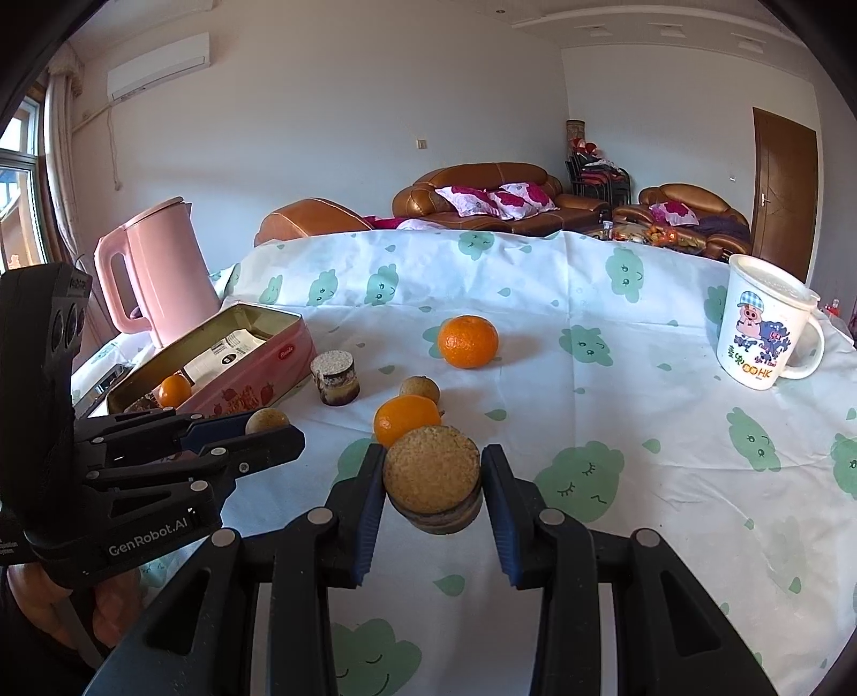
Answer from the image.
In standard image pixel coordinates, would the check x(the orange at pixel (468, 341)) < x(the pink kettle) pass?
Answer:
no
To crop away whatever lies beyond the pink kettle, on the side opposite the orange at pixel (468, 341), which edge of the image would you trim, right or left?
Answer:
left
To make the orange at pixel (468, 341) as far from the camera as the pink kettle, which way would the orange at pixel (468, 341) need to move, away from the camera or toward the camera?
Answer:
away from the camera
